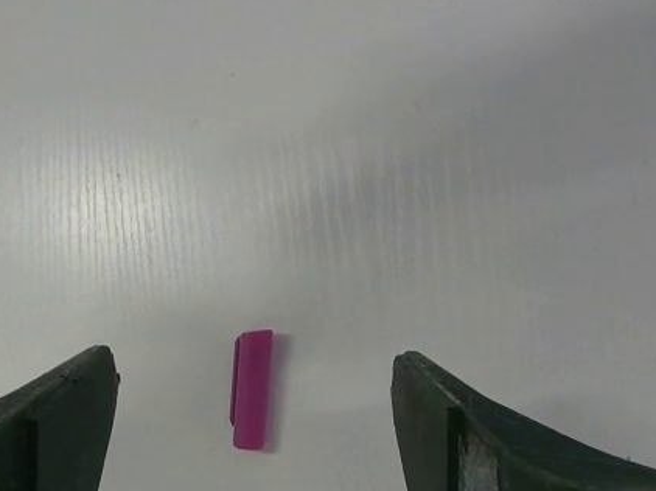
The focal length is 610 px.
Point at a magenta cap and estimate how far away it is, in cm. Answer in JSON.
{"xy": [254, 347], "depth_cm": 21.4}
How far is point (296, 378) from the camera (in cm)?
21.7
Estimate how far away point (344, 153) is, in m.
0.216
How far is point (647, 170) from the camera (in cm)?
18.8
